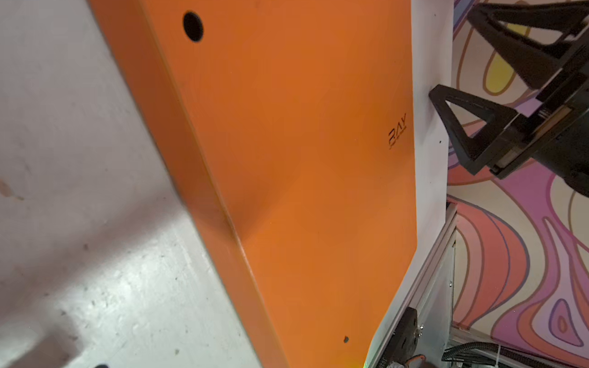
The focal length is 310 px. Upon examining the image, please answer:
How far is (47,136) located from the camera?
0.081m

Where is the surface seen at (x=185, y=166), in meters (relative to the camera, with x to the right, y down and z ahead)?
(-0.040, -0.006, 0.107)

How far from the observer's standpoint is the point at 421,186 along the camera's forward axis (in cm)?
36.1

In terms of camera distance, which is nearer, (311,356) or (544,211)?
(311,356)

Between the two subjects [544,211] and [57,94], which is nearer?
[57,94]

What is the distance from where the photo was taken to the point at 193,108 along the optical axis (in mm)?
97

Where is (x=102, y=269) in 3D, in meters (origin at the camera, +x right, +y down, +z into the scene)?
(-0.065, 0.027, 0.095)

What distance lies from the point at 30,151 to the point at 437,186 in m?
0.423

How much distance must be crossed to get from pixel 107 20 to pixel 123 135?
31mm

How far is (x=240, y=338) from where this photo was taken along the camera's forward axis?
153 mm

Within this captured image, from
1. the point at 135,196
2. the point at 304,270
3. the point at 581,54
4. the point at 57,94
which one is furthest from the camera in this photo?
the point at 581,54

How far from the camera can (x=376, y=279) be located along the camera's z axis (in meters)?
0.257

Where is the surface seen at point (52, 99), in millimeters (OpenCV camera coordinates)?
(-69, -22, 81)

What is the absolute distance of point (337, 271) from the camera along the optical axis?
19.4cm

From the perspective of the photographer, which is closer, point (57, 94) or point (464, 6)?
point (57, 94)

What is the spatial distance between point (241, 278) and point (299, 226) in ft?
0.128

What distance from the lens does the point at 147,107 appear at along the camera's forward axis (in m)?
0.100

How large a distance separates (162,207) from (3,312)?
0.055 m

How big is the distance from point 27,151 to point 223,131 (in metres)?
0.058

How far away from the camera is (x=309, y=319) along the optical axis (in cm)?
17.0

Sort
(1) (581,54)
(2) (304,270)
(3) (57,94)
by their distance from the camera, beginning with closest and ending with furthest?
(3) (57,94), (2) (304,270), (1) (581,54)

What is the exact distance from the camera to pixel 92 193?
0.091 m

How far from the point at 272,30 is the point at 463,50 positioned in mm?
395
